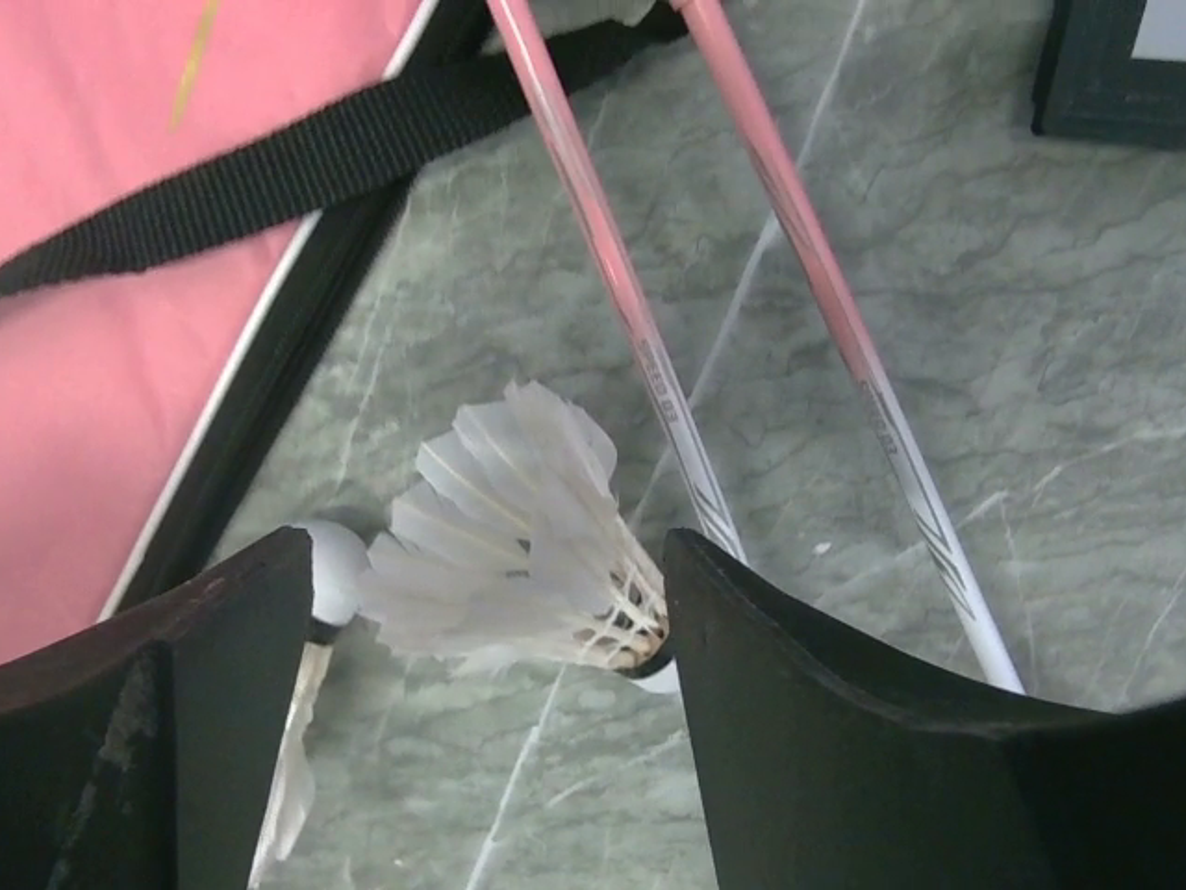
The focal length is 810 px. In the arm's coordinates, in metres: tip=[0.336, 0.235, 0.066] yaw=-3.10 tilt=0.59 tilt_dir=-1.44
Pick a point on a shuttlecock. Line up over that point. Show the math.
Shuttlecock: pixel (512, 575)
Where the gripper would land: (497, 481)
Error right in the picture: about 0.004 m
Error up in the picture: about -0.017 m
Picture right, in the arm's axes = (cos(yaw), sin(yaw)) = (cos(-3.10), sin(-3.10)) = (-0.999, -0.042)
Picture up, in the arm's axes = (-sin(yaw), cos(yaw)) = (0.042, -0.999)
Move = error right * picture right + error up * picture up = 0.004 * (-0.999, -0.042) + (-0.017) * (0.042, -0.999) = (-0.005, 0.017) m
Target = tip + move = (0.336, 0.235) + (-0.005, 0.017) = (0.331, 0.252) m
Length of the move = sqrt((-0.005)^2 + 0.017^2) = 0.018 m
Lined up before moving (within 0.02 m)? 0.018 < 0.02, so yes
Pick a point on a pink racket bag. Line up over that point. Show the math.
Pink racket bag: pixel (58, 195)
Where the gripper would land: (497, 481)
Error right in the picture: about -0.097 m
Error up in the picture: about 0.062 m
Picture right, in the arm's axes = (cos(yaw), sin(yaw)) = (cos(-3.10), sin(-3.10)) = (-0.999, -0.042)
Picture up, in the arm's axes = (-sin(yaw), cos(yaw)) = (0.042, -0.999)
Move = error right * picture right + error up * picture up = -0.097 * (-0.999, -0.042) + 0.062 * (0.042, -0.999) = (0.100, -0.058) m
Target = tip + move = (0.336, 0.235) + (0.100, -0.058) = (0.436, 0.177) m
Length of the move = sqrt(0.100^2 + (-0.058)^2) = 0.116 m
Lined up before moving (within 0.02 m)? 0.116 >= 0.02, so no
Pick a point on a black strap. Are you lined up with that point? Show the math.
Black strap: pixel (397, 125)
Where the gripper would land: (497, 481)
Error right in the picture: about -0.020 m
Error up in the picture: about 0.076 m
Picture right, in the arm's axes = (cos(yaw), sin(yaw)) = (cos(-3.10), sin(-3.10)) = (-0.999, -0.042)
Picture up, in the arm's axes = (-sin(yaw), cos(yaw)) = (0.042, -0.999)
Move = error right * picture right + error up * picture up = -0.020 * (-0.999, -0.042) + 0.076 * (0.042, -0.999) = (0.023, -0.075) m
Target = tip + move = (0.336, 0.235) + (0.023, -0.075) = (0.359, 0.160) m
Length of the move = sqrt(0.023^2 + (-0.075)^2) = 0.078 m
Lined up (within 0.02 m)? 0.078 >= 0.02, so no
